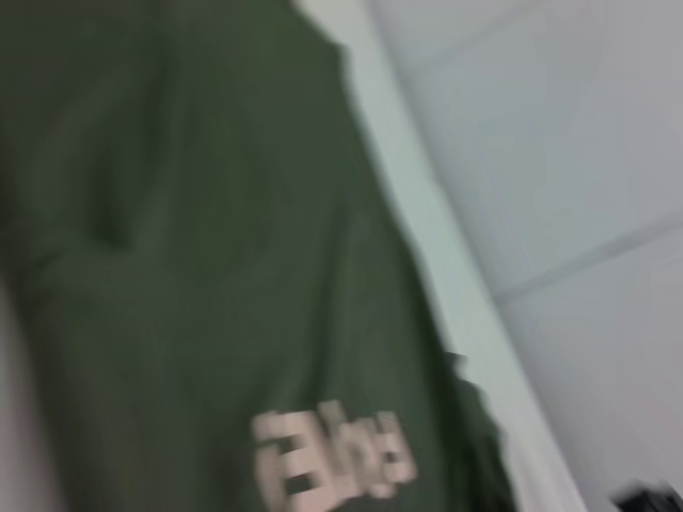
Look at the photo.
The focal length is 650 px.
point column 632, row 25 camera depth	803 millimeters
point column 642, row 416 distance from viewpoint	795 millimeters
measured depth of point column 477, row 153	883 millimeters
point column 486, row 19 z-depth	889 millimeters
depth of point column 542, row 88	849 millimeters
